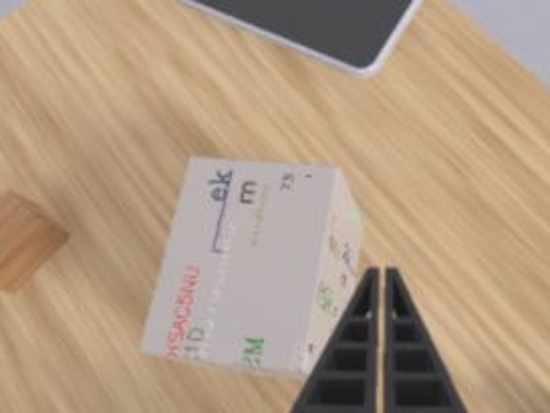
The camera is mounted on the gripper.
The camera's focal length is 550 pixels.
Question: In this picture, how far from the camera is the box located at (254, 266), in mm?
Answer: about 223 mm

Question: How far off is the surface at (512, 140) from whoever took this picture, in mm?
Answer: about 280 mm

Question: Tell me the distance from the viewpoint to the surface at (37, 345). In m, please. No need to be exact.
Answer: about 0.32 m

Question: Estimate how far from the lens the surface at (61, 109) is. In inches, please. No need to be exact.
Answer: about 15 in

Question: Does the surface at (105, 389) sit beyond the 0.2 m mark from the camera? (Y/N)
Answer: Y

